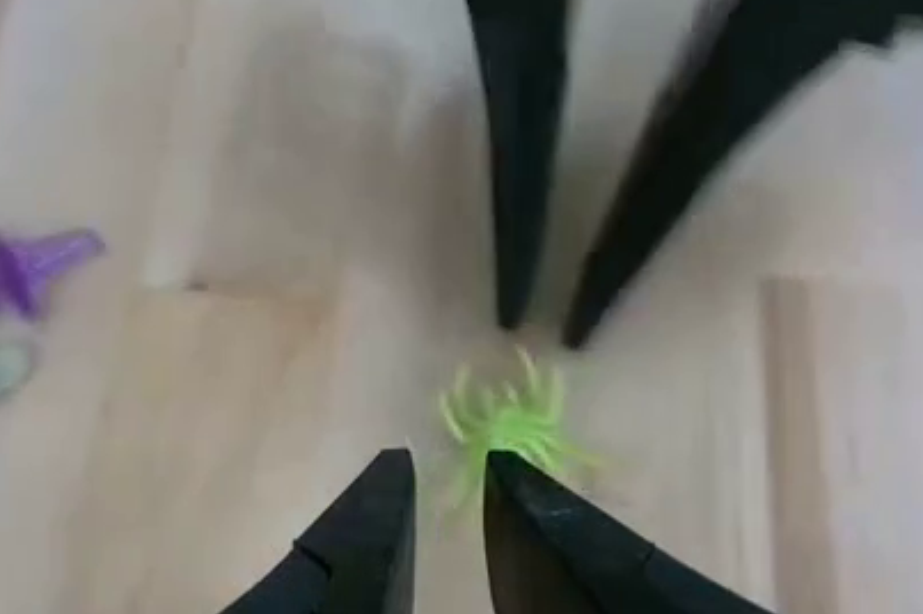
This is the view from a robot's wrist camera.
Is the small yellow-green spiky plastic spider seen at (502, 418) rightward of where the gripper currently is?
Yes
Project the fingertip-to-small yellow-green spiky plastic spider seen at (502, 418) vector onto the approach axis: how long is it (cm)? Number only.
3.9
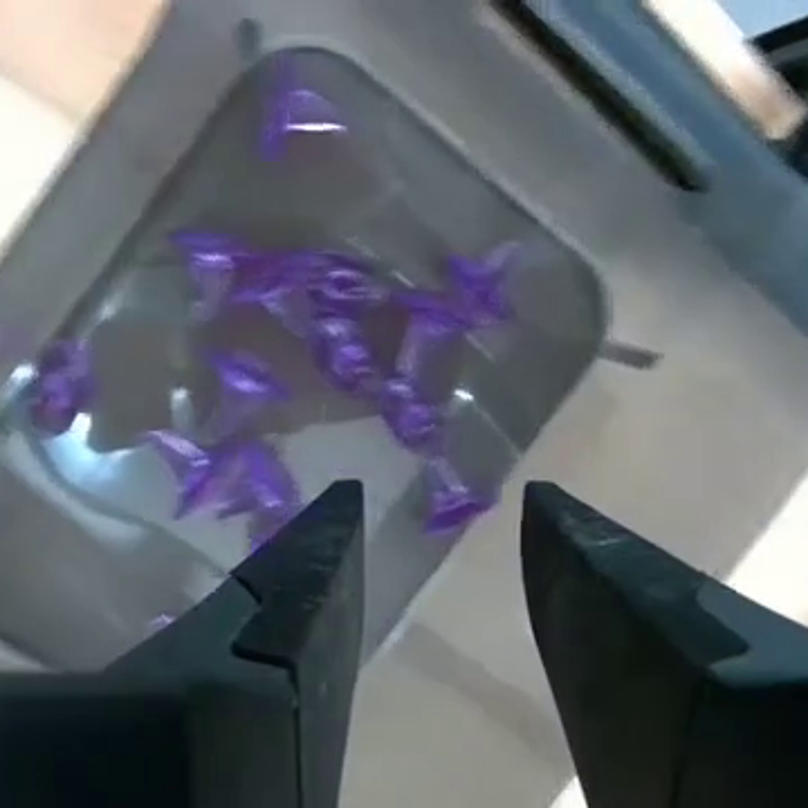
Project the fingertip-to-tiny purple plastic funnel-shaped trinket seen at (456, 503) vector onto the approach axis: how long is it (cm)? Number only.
8.2
